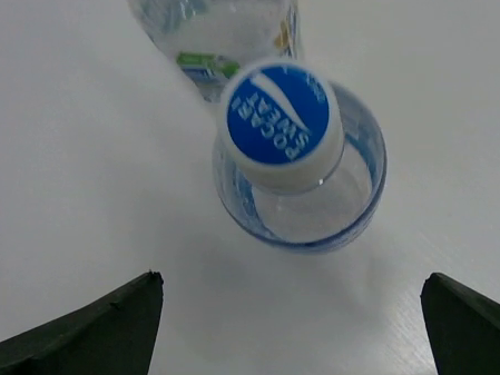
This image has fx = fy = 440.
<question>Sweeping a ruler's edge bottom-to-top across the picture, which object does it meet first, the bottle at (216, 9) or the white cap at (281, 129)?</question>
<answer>the white cap</answer>
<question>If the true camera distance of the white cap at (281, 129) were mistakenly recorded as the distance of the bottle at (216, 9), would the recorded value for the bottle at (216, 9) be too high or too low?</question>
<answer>too low</answer>
